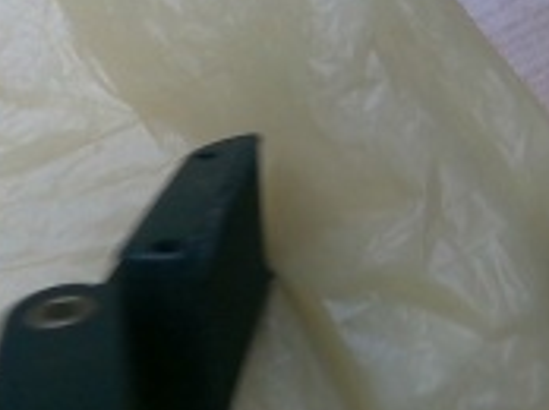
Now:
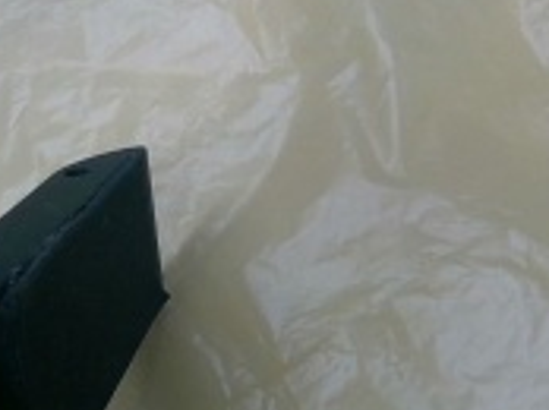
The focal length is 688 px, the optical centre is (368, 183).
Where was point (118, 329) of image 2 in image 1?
on the gripper
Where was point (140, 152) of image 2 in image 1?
on the gripper
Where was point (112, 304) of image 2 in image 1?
on the gripper
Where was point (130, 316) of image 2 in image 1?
on the gripper
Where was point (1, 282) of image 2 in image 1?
on the gripper
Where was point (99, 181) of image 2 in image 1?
on the gripper
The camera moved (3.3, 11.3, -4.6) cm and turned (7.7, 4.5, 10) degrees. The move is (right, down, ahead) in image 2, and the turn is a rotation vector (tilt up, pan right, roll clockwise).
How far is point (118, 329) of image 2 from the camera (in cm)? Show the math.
Same point in image 1: it moves with the camera, so can't triangulate
Depth by eye ≈ 8.2 cm
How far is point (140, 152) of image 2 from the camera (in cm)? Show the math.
Same point in image 1: it moves with the camera, so can't triangulate
Depth by eye ≈ 8.9 cm
